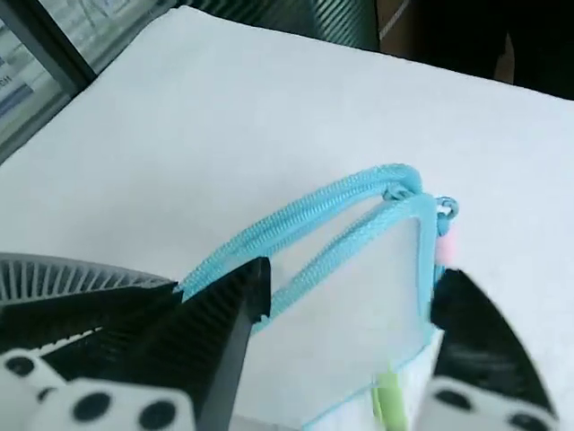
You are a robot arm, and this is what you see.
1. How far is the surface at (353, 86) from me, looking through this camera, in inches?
18.5
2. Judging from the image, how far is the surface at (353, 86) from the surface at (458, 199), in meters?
0.188
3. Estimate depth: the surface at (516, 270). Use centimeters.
32.8
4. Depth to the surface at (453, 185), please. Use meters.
0.378
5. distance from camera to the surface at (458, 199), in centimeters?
37.0
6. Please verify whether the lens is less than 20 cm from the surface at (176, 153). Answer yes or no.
no
